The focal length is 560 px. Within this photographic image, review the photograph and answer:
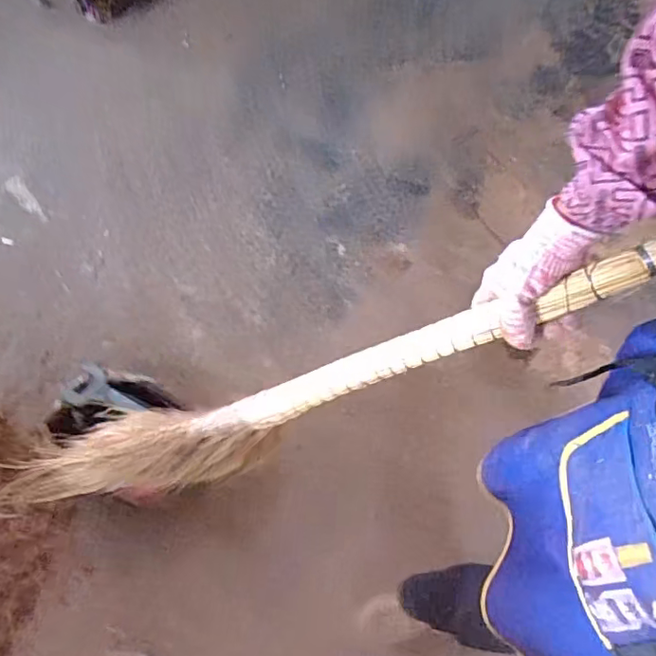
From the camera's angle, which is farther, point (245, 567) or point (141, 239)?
point (141, 239)

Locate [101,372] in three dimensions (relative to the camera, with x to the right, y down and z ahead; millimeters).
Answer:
(-486, 94, 1216)

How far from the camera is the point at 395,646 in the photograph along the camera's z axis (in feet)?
3.50

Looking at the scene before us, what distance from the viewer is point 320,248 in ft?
4.76

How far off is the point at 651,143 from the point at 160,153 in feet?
4.43

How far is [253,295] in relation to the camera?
1390 millimetres

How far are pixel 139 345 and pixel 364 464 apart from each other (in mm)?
592

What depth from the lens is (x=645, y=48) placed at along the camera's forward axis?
0.37 m

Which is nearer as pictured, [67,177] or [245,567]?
[245,567]

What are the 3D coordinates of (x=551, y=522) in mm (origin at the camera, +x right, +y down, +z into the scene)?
(243, 211, 602)

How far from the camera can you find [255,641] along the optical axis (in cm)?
108.2

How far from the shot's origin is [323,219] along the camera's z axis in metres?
1.49

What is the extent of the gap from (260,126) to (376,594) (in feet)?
4.00

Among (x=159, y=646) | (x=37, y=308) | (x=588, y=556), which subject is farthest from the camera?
(x=37, y=308)

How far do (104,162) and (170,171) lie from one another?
0.16 meters

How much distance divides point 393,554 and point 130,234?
0.99 meters

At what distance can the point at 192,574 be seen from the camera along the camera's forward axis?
1127 mm

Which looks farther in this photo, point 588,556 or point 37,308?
point 37,308

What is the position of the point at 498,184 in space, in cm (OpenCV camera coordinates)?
(48.2, -40.6, 155.8)

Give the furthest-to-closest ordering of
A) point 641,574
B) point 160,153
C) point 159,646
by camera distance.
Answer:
point 160,153 > point 159,646 > point 641,574

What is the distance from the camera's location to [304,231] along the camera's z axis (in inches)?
57.73

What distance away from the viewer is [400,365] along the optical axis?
0.60 m

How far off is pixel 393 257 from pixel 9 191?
1.00 metres
